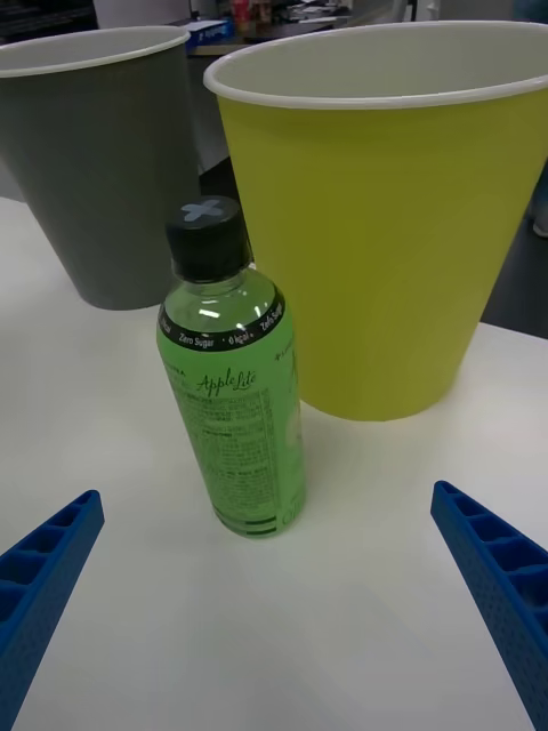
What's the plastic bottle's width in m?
0.058m
